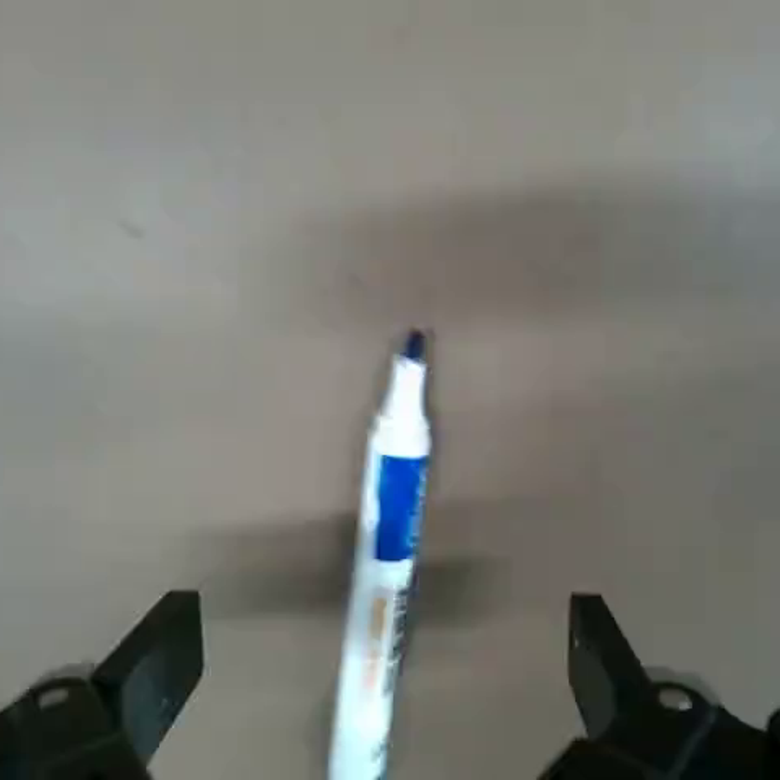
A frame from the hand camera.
Along the gripper's pointing direction, the marker near [387, 538] lies ahead of the fingertips by 10 millimeters.
Getting the TCP in line with the marker near [387, 538] takes 1 millimeter left and 13 millimeters up.
